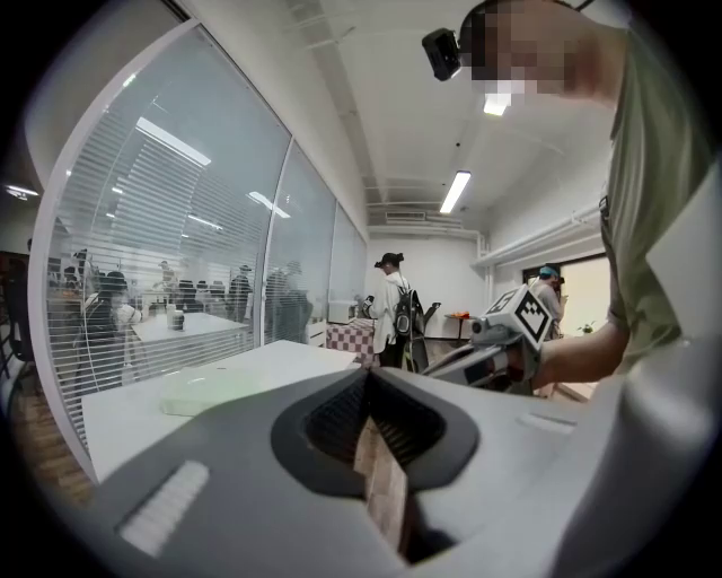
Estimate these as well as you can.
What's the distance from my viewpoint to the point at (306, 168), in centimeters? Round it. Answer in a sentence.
From the lens, the point at (306, 168) is about 141 cm away.
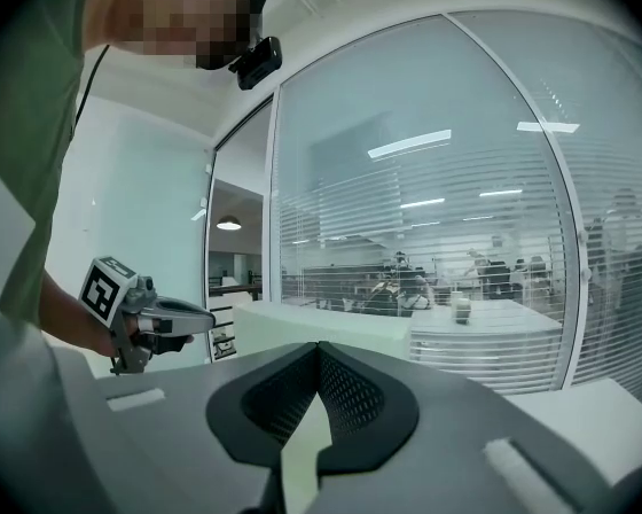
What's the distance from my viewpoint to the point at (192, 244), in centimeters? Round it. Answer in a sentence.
From the lens, the point at (192, 244) is about 129 cm away.
